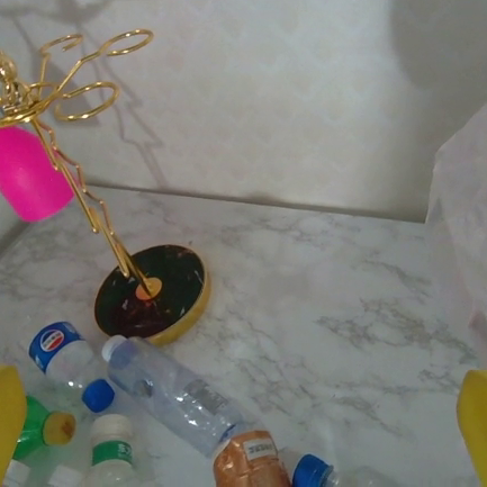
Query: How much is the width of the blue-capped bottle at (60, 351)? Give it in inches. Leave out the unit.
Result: 2
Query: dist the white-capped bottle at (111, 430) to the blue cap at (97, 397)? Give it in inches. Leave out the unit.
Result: 2
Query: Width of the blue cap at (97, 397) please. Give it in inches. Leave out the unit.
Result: 1
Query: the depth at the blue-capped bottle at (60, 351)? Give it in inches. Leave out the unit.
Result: 19
